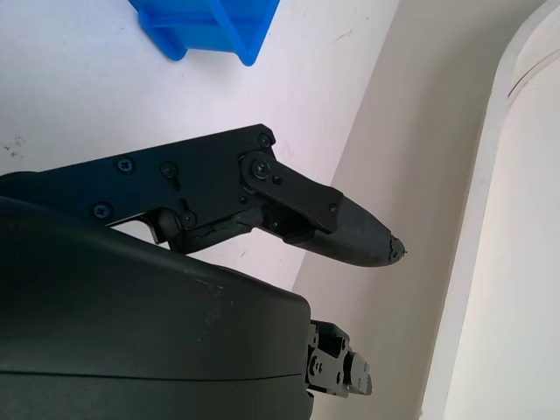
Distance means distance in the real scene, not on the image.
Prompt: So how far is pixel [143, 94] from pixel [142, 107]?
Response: 0.8 centimeters

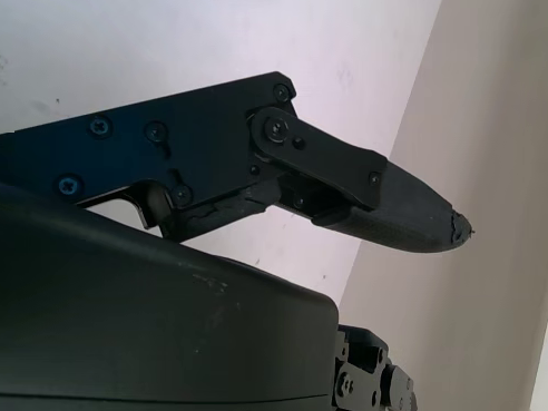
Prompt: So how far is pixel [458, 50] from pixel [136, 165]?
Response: 60.4 centimeters

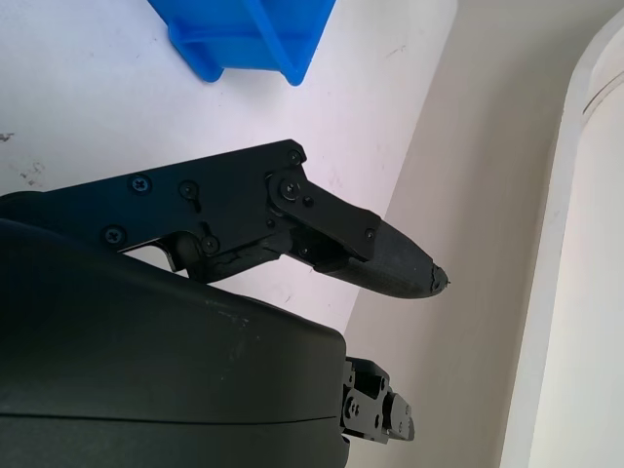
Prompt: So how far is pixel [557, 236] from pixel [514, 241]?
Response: 7.9 centimeters

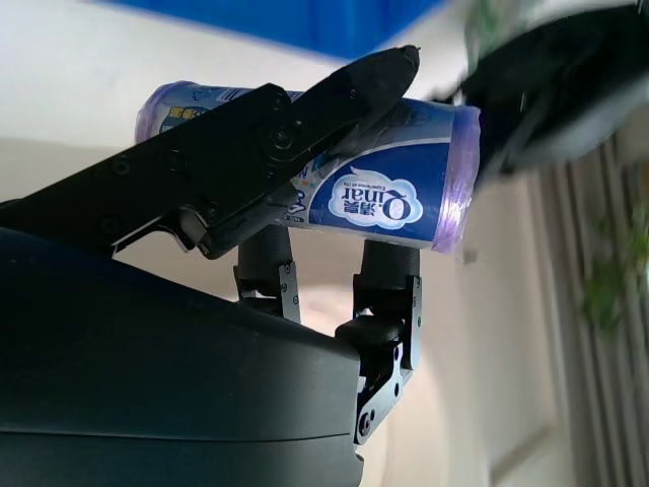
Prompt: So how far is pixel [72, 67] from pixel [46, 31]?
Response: 4.5 centimeters

